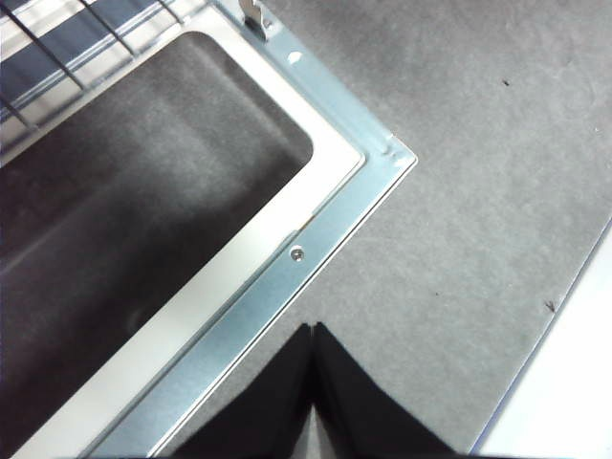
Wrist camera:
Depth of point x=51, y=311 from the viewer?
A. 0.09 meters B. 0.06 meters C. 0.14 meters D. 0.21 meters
D. 0.21 meters
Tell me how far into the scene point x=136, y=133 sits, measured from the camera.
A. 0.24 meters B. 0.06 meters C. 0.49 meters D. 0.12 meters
A. 0.24 meters
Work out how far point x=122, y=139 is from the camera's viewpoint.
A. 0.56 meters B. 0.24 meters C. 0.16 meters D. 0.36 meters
B. 0.24 meters
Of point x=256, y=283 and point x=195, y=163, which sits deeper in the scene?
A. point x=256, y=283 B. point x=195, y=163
B. point x=195, y=163
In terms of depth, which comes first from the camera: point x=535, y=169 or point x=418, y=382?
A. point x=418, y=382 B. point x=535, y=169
A. point x=418, y=382
